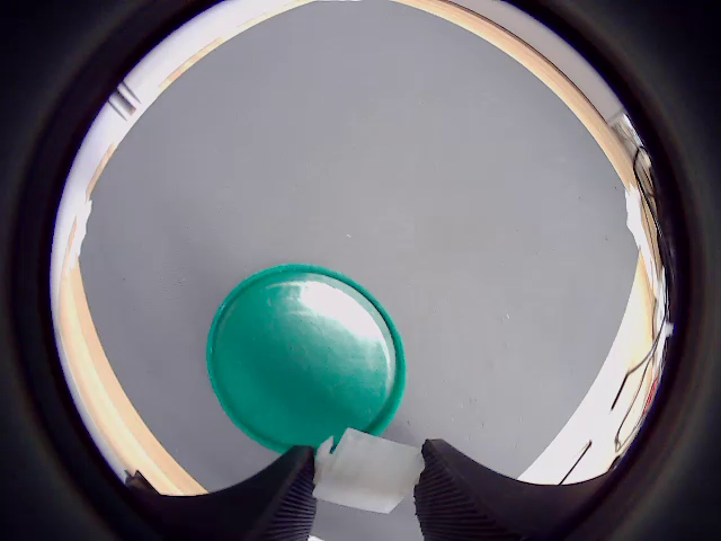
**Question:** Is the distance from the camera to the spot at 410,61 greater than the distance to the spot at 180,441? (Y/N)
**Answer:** Y

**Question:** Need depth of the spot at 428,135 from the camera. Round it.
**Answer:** Depth: 5 in.

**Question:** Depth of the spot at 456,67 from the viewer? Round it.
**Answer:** Somewhere near 6 in.

